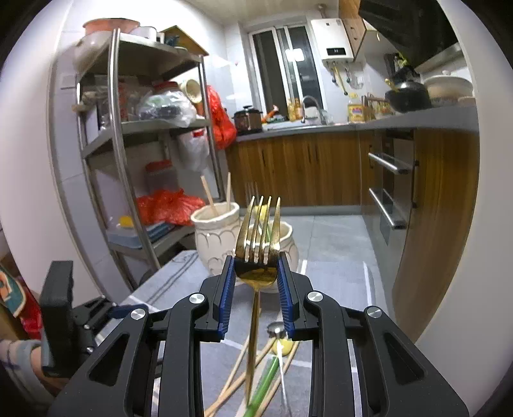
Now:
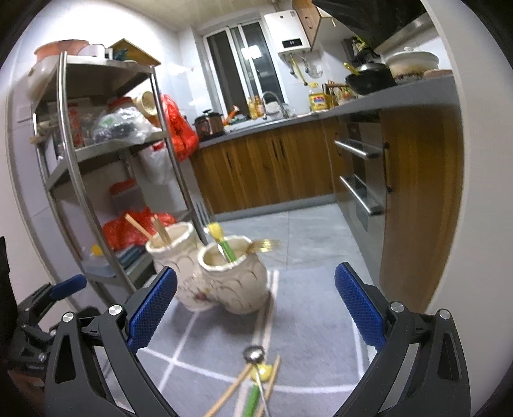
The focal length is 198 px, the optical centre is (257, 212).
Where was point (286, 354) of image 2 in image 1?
hidden
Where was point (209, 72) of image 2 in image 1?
[253, 69]
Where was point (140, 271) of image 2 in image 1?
[167, 247]
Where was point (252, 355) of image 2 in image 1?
[275, 330]
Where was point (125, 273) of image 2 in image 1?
[152, 247]
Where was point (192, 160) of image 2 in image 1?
[227, 152]
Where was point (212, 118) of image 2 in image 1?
[251, 114]
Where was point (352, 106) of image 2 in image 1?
[388, 122]
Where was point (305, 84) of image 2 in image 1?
[345, 94]
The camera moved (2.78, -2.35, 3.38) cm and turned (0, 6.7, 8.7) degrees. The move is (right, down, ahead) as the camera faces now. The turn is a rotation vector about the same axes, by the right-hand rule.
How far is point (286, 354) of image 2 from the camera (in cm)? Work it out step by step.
In image 1: hidden, so can't triangulate
Estimated depth ~ 19.1 cm
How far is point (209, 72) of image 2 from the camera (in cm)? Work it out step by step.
In image 1: (253, 69)
Lens distortion: too large to triangulate
Estimated depth ~ 185.5 cm
